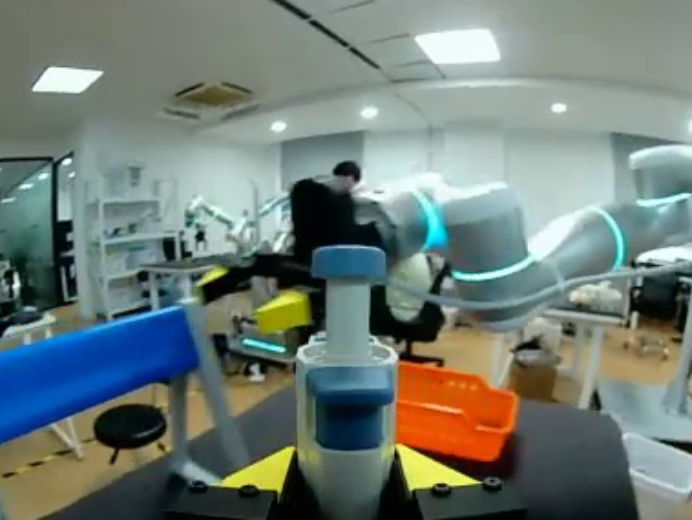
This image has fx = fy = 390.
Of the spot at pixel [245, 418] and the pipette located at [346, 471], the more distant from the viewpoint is the spot at pixel [245, 418].
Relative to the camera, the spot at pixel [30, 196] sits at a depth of 4.25 meters.
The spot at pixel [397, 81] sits 3.84 meters from the camera.
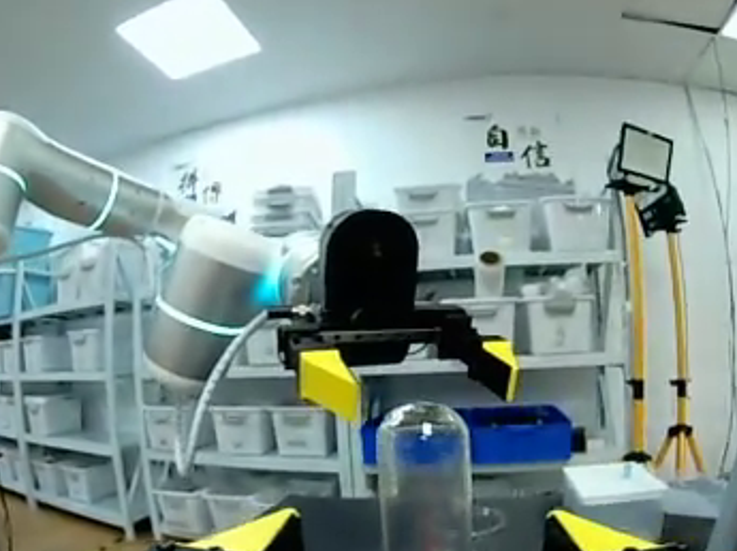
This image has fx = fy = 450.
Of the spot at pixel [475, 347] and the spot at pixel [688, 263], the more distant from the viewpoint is the spot at pixel [688, 263].
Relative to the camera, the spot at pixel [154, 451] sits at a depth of 2.04 meters.
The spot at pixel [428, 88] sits 2.58 meters from the camera.
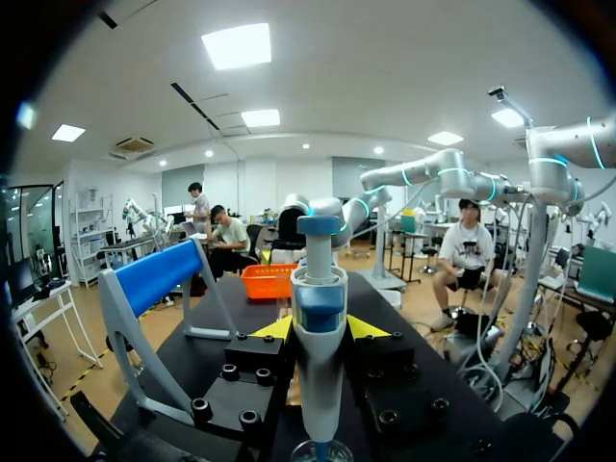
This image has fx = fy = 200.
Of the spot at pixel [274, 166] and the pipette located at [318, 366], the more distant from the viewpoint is the spot at pixel [274, 166].
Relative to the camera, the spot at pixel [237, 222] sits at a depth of 2.45 meters.
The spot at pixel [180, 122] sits 2.35 meters from the camera.
